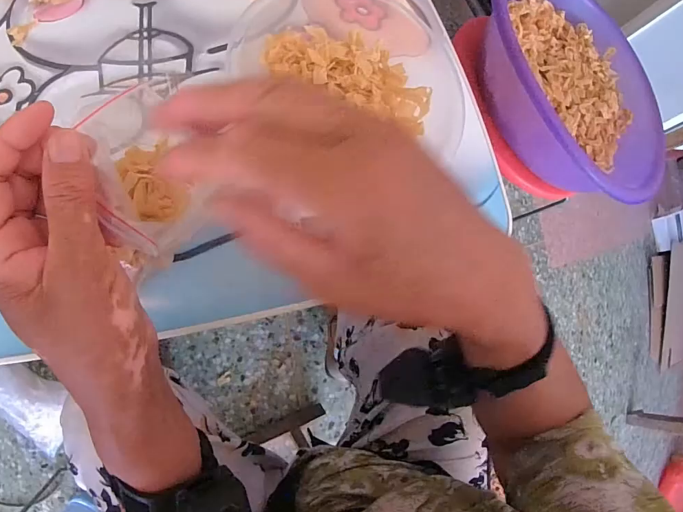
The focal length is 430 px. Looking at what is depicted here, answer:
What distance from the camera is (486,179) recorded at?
16.44 inches

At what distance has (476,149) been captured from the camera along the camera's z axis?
1.369ft

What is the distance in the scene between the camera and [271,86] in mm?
138

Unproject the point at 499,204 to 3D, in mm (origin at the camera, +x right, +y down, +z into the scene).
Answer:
(166, -50, 418)

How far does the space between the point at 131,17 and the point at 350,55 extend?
205 millimetres

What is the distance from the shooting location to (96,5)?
0.296 m

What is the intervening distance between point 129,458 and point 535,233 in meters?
1.176

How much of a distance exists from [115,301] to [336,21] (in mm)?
351

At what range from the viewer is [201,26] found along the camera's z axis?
0.330 meters

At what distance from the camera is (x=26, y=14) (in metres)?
0.268

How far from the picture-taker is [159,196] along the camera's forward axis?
0.224m

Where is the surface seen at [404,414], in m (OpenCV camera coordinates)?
(0.072, 0.169, 0.431)

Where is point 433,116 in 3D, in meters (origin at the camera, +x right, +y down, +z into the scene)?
(0.073, -0.104, 0.307)

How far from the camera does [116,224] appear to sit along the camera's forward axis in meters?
0.172

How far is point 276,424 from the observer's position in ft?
2.682

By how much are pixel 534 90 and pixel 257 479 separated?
0.499 meters
